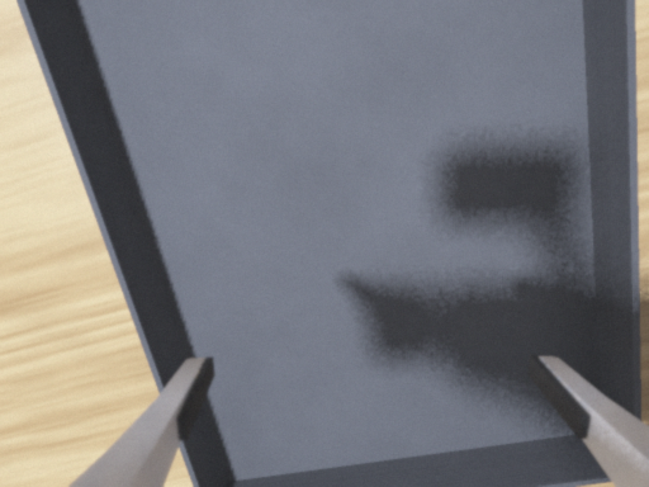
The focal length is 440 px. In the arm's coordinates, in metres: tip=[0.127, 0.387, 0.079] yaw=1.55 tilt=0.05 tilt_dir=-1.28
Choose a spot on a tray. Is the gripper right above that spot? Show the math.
Tray: at (365, 223)
Where the gripper would land: (358, 233)
Error right in the image ≈ 0.003 m
Error up in the image ≈ 0.004 m
Image right, in the arm's axes = (cos(yaw), sin(yaw)) = (cos(1.55), sin(1.55)) = (0.021, 1.000)
Image up, in the arm's axes = (-sin(yaw), cos(yaw)) = (-1.000, 0.021)
Move = error right × image right + error up × image up = 0.003 × (0.021, 1.000) + 0.004 × (-1.000, 0.021) = (-0.004, 0.003) m
Target = tip + move = (0.127, 0.387) + (-0.004, 0.003) = (0.123, 0.390) m
Length of the move = √((-0.004)² + 0.003²) = 0.005 m
Lined up (within 0.02 m)? 0.005 < 0.02, so yes
